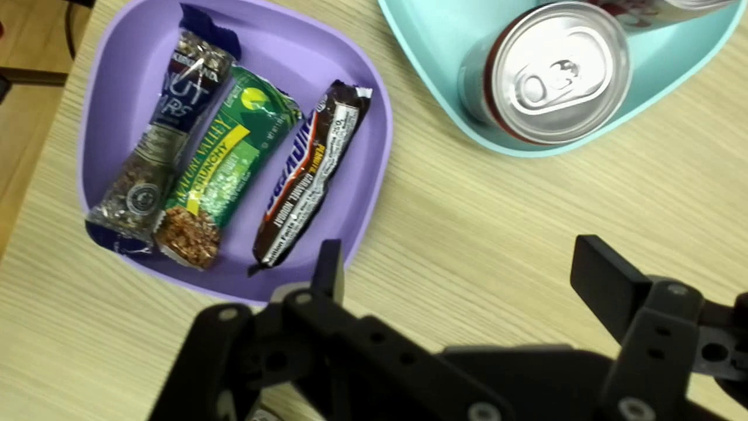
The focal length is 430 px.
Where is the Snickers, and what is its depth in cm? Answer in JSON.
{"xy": [310, 176], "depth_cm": 26.2}
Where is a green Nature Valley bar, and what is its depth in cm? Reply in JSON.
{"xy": [225, 166], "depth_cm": 26.2}
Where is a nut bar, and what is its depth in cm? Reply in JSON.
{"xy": [157, 140], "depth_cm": 25.8}
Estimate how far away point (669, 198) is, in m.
0.285
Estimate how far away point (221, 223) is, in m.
0.272
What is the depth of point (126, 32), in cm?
25.1
